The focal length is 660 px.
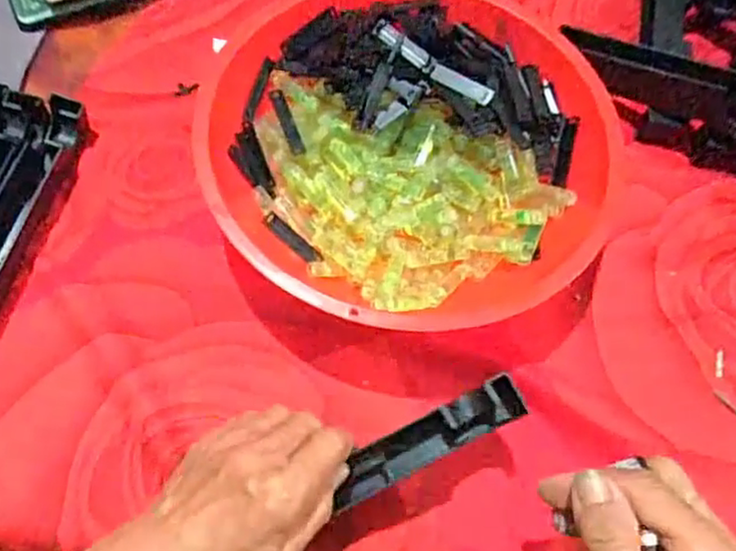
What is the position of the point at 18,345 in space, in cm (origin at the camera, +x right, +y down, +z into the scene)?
(-21.8, 4.3, 38.8)

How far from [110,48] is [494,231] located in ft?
1.05

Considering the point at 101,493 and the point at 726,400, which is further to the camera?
the point at 726,400

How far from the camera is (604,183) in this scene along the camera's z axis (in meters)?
0.40

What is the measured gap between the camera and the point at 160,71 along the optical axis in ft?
1.60

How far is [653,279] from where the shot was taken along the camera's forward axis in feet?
1.50

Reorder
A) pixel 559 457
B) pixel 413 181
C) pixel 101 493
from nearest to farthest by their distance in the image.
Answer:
pixel 101 493
pixel 559 457
pixel 413 181

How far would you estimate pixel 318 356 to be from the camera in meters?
0.41

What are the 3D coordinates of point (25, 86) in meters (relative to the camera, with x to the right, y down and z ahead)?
(-0.250, -0.138, 0.464)

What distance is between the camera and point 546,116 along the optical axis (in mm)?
434

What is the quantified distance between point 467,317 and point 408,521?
0.12 metres

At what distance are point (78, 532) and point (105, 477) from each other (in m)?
0.03

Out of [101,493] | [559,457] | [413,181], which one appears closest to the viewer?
[101,493]

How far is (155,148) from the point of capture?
1.515 ft

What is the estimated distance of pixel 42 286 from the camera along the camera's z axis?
405 millimetres

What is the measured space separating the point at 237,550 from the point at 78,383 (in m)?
0.17

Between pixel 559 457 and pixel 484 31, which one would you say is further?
pixel 484 31

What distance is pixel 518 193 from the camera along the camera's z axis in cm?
43.1

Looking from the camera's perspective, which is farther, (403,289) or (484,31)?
(484,31)

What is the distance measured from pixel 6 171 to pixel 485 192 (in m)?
0.31

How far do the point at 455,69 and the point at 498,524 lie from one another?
28.2 cm

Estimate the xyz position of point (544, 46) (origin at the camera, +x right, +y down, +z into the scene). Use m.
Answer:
(0.114, -0.150, 0.448)

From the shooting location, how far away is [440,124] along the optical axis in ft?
1.43
